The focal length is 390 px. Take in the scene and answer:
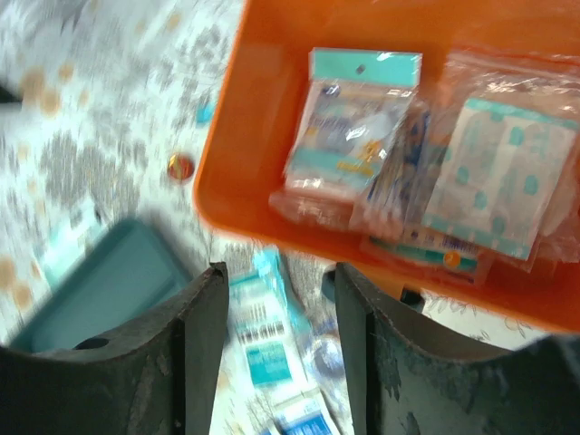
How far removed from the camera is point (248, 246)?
0.342 meters

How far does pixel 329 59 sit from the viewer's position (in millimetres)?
281

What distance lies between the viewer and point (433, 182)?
0.264m

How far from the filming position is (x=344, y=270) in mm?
132

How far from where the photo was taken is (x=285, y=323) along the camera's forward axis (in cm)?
32.0

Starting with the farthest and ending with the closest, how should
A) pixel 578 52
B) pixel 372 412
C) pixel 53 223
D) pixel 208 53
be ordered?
pixel 53 223 > pixel 208 53 > pixel 578 52 > pixel 372 412

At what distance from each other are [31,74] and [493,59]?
488mm

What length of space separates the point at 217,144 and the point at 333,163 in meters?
0.085

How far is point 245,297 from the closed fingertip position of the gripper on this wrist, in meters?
0.195

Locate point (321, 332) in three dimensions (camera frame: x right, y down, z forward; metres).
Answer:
(0.025, 0.092, 0.313)

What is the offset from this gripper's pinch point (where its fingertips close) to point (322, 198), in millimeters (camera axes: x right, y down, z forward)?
(26, -33, 127)

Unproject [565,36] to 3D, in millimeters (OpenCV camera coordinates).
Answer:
(161, -106, 231)

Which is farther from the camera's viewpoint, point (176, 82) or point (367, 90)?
point (176, 82)

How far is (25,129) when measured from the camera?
0.451 meters

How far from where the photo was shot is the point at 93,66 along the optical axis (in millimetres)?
425

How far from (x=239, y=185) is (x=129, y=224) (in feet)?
0.560

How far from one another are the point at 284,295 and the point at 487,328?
0.490 feet

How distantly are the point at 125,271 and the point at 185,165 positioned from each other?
0.120 m

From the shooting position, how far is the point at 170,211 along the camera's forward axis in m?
0.372

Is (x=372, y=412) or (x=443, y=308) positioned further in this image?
(x=443, y=308)

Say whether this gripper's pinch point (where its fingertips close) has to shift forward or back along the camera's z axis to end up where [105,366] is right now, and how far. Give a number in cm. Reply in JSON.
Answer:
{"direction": "back", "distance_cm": 10.0}

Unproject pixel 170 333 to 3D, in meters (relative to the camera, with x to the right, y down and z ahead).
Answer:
(-0.025, 0.024, 0.081)

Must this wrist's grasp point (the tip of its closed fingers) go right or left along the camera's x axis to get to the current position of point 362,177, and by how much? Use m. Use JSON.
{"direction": "right", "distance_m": 0.051}

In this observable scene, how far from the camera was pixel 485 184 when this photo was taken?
0.823 ft

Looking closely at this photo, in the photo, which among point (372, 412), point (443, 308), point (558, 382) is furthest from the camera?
point (443, 308)

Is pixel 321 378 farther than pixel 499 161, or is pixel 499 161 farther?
pixel 321 378

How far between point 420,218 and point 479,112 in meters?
0.077
